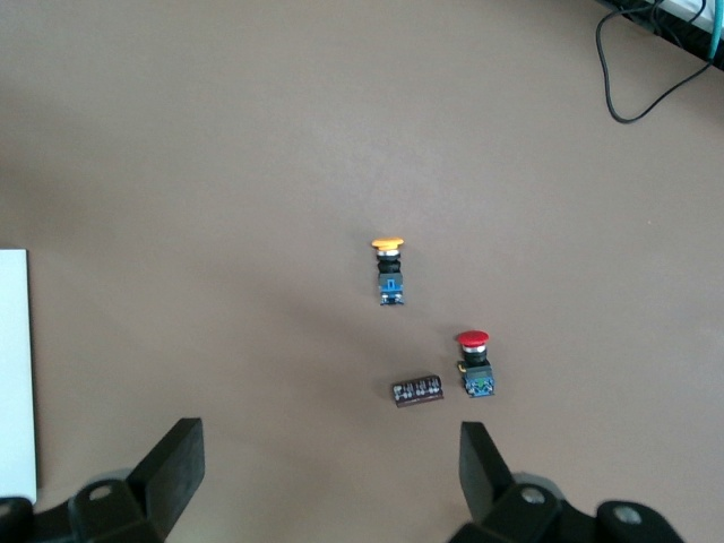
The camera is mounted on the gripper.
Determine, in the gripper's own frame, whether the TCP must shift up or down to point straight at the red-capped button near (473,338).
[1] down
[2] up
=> [1] down
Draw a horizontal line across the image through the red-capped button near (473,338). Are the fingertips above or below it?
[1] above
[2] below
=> [2] below
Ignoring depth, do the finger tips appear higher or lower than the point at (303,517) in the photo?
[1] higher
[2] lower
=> [1] higher
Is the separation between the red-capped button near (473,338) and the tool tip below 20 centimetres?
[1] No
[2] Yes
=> [1] No
